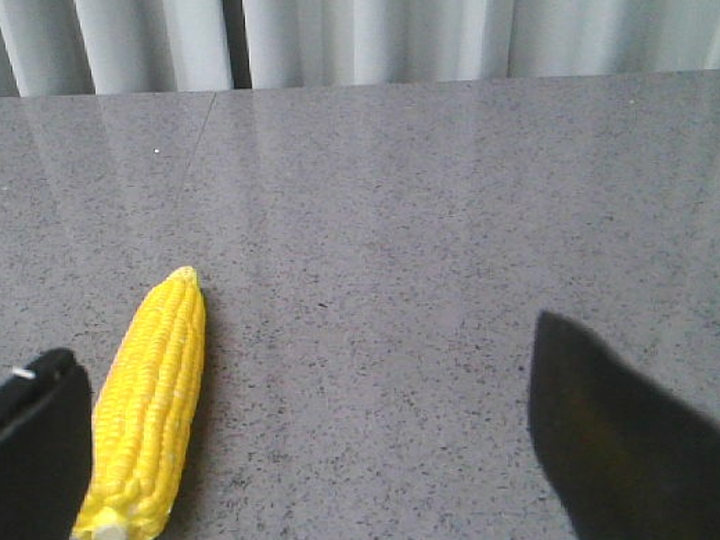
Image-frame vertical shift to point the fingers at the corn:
Down
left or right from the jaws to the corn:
Left
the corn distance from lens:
31.5 cm
